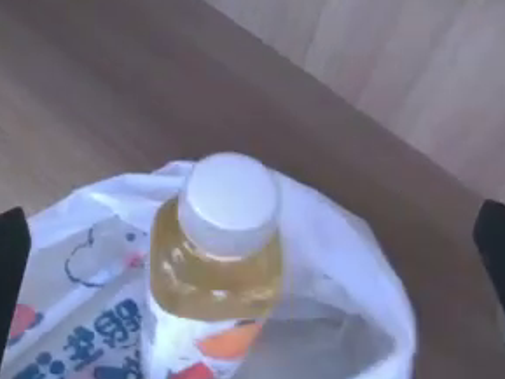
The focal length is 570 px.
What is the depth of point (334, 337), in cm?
37.4
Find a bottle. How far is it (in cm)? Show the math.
Position in the image: (215, 261)
Endpoints: (149, 267), (282, 278)
Apparent size = sqrt((282 - 149)^2 + (278 - 267)^2) = 133 px
Real size: about 5.9 cm
Distance from the camera = focal length * real size / apparent size = 570 * 5.9 / 133 = 25.3 cm
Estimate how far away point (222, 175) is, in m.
0.223
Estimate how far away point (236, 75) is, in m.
0.499
